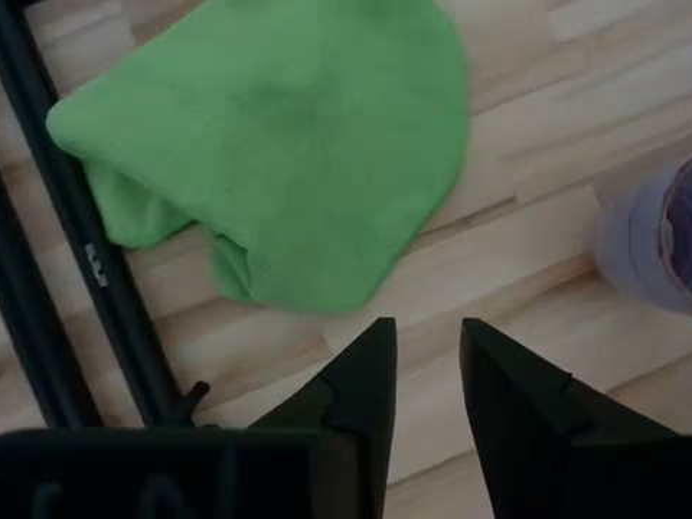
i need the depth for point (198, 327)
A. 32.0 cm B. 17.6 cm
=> A
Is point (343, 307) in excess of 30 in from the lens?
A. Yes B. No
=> B
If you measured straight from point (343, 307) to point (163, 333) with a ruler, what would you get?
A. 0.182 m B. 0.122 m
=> B
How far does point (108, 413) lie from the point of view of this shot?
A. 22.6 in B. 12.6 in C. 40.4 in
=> B
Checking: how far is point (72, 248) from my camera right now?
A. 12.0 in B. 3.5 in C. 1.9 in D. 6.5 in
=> A
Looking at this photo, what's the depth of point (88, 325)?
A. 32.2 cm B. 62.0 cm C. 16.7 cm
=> A
